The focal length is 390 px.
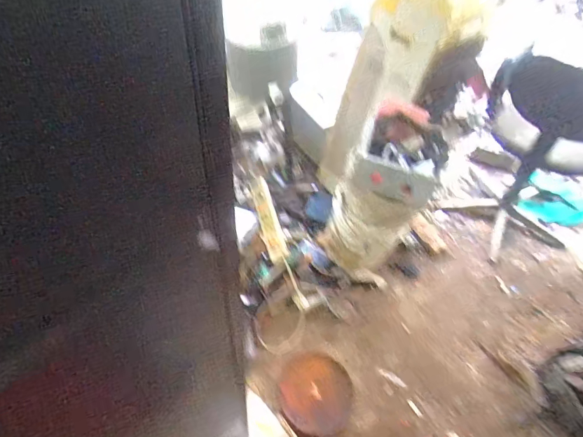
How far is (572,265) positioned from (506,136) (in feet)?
2.007

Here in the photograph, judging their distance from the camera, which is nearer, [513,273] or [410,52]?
[410,52]

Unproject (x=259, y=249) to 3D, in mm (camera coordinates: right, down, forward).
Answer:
(-128, 124, 1563)

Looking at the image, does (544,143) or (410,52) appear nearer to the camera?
(410,52)

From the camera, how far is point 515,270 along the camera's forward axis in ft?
5.490

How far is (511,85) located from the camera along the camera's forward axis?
4.503 feet

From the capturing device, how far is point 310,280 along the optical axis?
1497 millimetres

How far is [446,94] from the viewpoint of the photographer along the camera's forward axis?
1.366 metres

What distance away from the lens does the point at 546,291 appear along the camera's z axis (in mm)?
1634

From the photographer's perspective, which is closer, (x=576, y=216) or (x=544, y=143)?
(x=544, y=143)

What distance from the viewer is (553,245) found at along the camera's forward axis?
1.756m

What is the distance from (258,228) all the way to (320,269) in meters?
0.299

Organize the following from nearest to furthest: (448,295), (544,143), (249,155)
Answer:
(544,143) < (448,295) < (249,155)

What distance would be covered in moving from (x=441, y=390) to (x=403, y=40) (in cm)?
115.4

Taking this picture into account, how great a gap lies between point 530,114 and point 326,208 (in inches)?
32.54

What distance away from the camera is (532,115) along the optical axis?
130.2 cm

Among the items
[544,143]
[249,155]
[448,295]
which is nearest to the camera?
[544,143]

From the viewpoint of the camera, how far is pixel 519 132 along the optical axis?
4.608 feet

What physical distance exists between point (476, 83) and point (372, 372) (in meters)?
1.563

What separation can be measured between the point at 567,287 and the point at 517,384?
0.488m

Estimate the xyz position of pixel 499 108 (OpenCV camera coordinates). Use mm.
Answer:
(765, -406, 1501)

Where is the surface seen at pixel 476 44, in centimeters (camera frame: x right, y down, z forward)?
(57.4, -54.3, 126.7)

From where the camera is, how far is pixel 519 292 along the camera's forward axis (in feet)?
5.330
